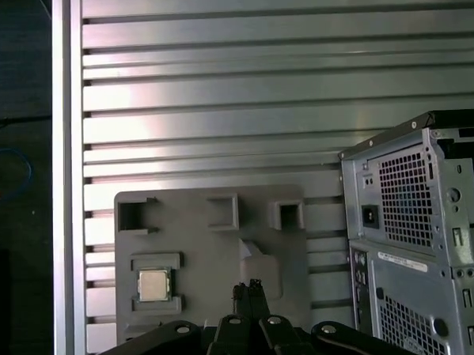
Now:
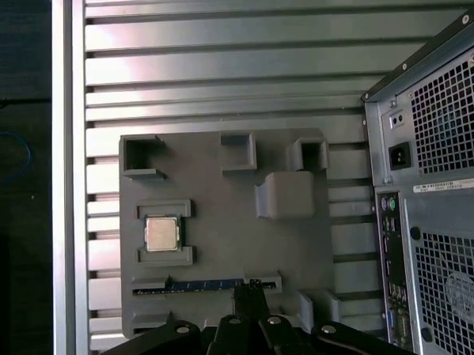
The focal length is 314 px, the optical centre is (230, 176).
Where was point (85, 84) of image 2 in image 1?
[83, 143]
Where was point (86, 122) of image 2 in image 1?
[84, 178]
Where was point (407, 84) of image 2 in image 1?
[375, 154]
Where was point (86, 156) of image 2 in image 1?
[84, 210]
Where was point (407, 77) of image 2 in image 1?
[375, 149]
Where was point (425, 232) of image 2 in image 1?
[387, 295]
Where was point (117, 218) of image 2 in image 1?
[113, 269]
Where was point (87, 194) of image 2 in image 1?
[85, 246]
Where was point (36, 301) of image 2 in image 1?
[36, 314]
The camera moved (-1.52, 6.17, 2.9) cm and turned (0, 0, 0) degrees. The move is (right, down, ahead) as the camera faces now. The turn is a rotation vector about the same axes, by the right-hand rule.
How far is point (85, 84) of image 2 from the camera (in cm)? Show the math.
Same point in image 1: (83, 143)
Lens distortion: small
With the camera's turn undone = (83, 143) rotated by (0, 0, 0) degrees = (83, 143)
Shift in y = 143 − 84 = 59 px
Pixels from centre = 143 − 176 = -33 px
Depth = (focal length × move down − pixels from centre × move ahead) ÷ shift = (314 × 6.17 − (-33) × 2.9) ÷ 59 = (1937.38 − (-95.7)) ÷ 59 = 2033.08 ÷ 59 = 34.5 cm
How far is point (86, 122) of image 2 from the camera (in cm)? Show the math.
Same point in image 1: (84, 178)
Lens distortion: small
With the camera's turn undone = (84, 178) rotated by (0, 0, 0) degrees = (84, 178)
Shift in y = 178 − 122 = 56 px
Pixels from centre = 178 − 176 = 2 px
Depth = (focal length × move down − pixels from centre × move ahead) ÷ shift = (314 × 6.17 − 2 × 2.9) ÷ 56 = (1937.38 − 5.8) ÷ 56 = 1931.58 ÷ 56 = 34.5 cm
